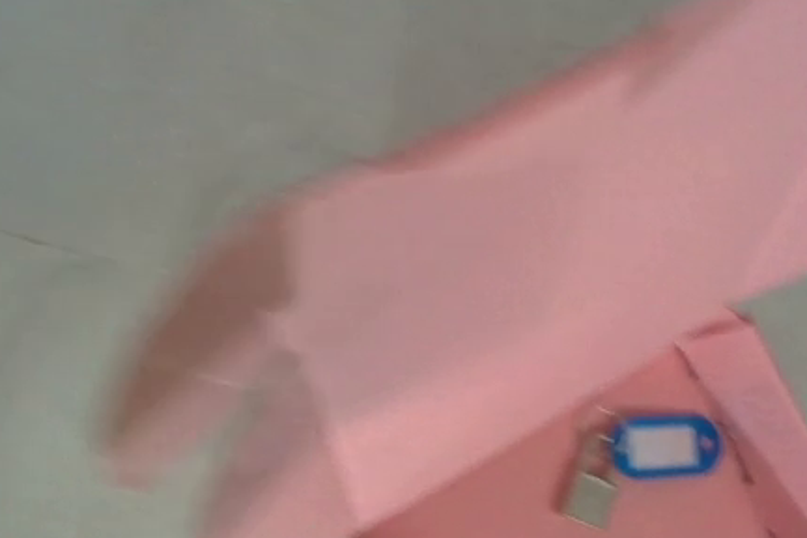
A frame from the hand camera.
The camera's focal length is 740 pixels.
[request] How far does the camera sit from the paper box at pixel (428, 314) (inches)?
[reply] 5.5 inches.
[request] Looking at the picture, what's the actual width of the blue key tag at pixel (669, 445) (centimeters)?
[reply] 2.2 centimeters.
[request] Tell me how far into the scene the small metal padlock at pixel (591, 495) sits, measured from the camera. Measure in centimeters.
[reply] 26.5 centimeters.
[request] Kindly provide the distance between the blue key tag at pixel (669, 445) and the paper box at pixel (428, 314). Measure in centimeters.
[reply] 16.6 centimeters.
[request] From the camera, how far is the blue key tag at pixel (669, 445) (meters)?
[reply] 0.271 meters.
